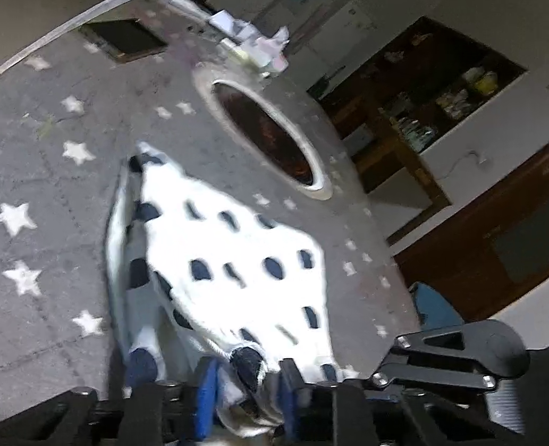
Is point x=400, y=317 nearer the camera than point x=334, y=32, or is it the reverse?
point x=400, y=317

Camera-to-point x=78, y=381 range? (Unit: mm)
166 mm

Depth estimate for point x=177, y=47, please. (Unit: mm)
609 mm

Pick the farther one: point x=406, y=264 or point x=400, y=84.
point x=400, y=84

Compute the depth of point x=441, y=407 in camera coordinates. (Unit: mm)
85 mm

Find the real distance, not the image one, between point x=334, y=32 and point x=406, y=264. (Unit: mm)
2991 mm

